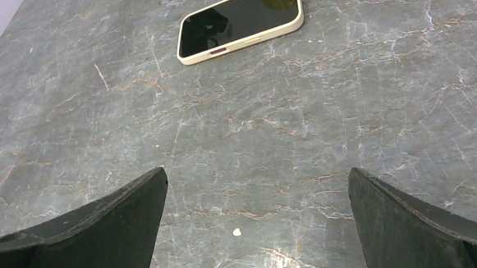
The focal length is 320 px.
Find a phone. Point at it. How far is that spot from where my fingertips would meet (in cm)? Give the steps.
Where the fingertips would meet: pixel (257, 176), depth ≈ 14.9 cm
Phone: pixel (263, 13), depth ≈ 34.6 cm
Forward = object depth - fingertip depth = 34.6 - 14.9 = 19.7 cm
Right of the fingertips ≈ 0.5 cm
Down from the fingertips ≈ -14.8 cm
Total distance = √(forward² + right² + down²) = √(19.7² + 0.5² + (-14.8)²) = 24.6 cm
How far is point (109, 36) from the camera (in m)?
0.475
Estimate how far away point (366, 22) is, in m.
0.302
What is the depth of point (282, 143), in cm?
28.2
